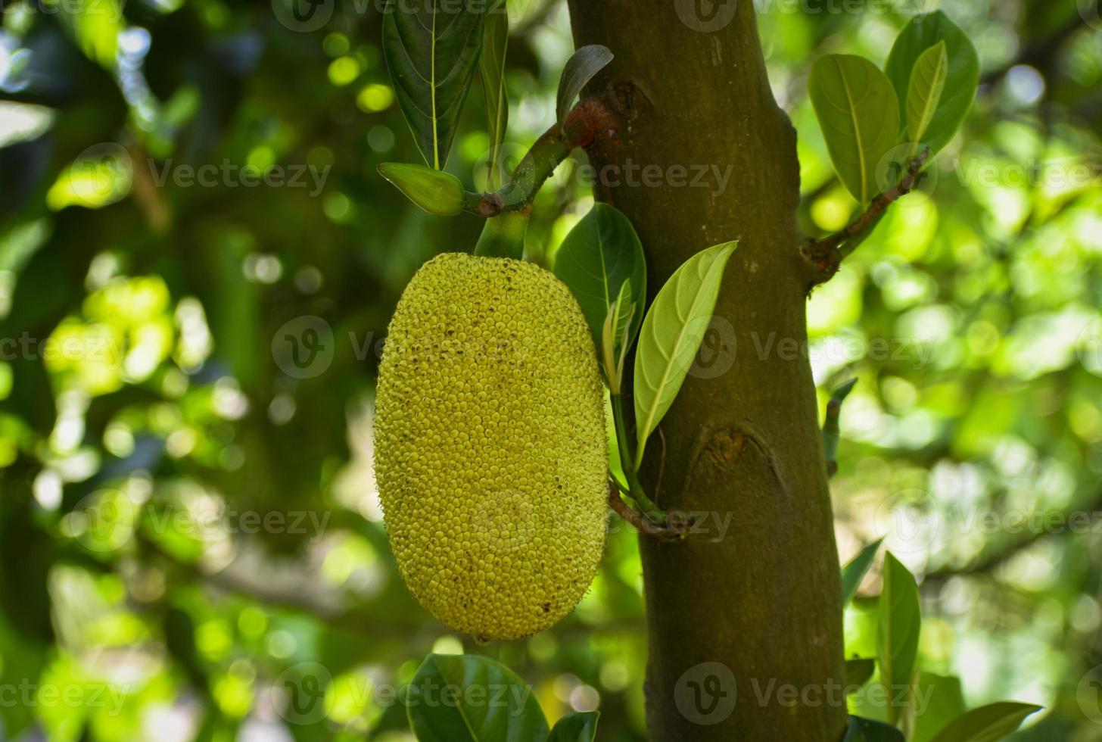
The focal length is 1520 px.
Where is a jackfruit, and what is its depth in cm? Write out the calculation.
Pixel: (490, 446)
Edges: (477, 257), (504, 637)
Size in pixels = sqrt((504 - 477)^2 + (637 - 257)^2) = 381 px
Physical size ≈ 23.2 cm
Depth = focal length * physical size / size in pixels = 1520 * 23.2 / 381 = 92.6 cm
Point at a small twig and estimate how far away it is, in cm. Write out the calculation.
Pixel: (546, 159)
Edges: (477, 215), (606, 106)
Size in pixels = sqrt((606 - 477)^2 + (215 - 106)^2) = 169 px
Physical size ≈ 10.6 cm
Depth = focal length * physical size / size in pixels = 1520 * 10.6 / 169 = 95.3 cm
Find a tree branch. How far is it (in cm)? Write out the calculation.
Pixel: (858, 226)
Edges: (811, 283), (929, 156)
Size in pixels = sqrt((929 - 811)^2 + (283 - 156)^2) = 173 px
Physical size ≈ 11.4 cm
Depth = focal length * physical size / size in pixels = 1520 * 11.4 / 173 = 100.2 cm
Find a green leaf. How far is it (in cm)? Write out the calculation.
Pixel: (674, 335)
Edges: (635, 466), (714, 244)
Size in pixels = sqrt((714 - 635)^2 + (466 - 244)^2) = 236 px
Physical size ≈ 14.5 cm
Depth = focal length * physical size / size in pixels = 1520 * 14.5 / 236 = 93.4 cm
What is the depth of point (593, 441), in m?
0.948
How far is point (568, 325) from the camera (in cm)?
95.8
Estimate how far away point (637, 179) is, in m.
0.991
